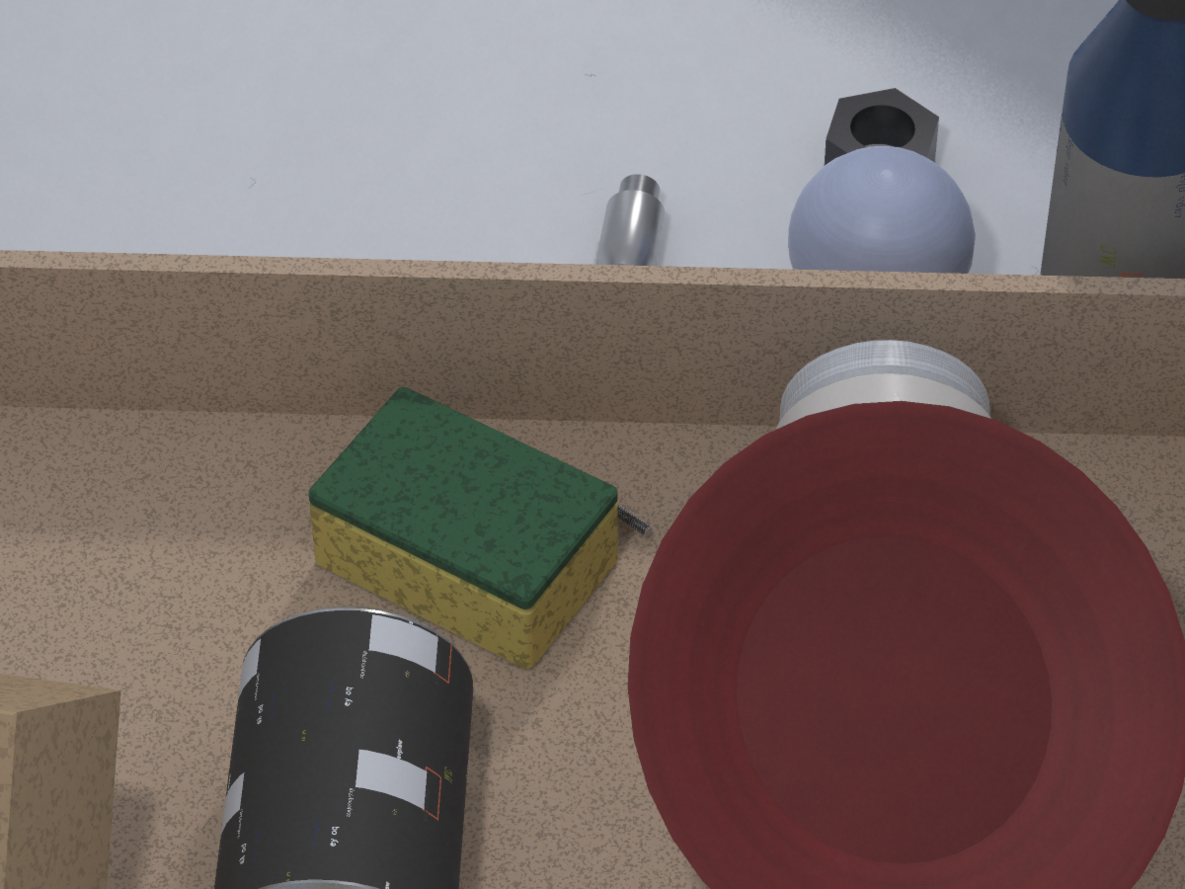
I'm trying to figure out if the spot at pixel (103, 832) or the plug @ (632, 224) is closer to the camera. Which? the spot at pixel (103, 832)
Depth reading at the sponge @ (464, 526)? 1.17 meters
Compute the norm of the vector from the ball @ (882, 216) to the plate @ (908, 665). 0.20 meters
Distance of the ball @ (882, 216) from the lens? 1.23 meters
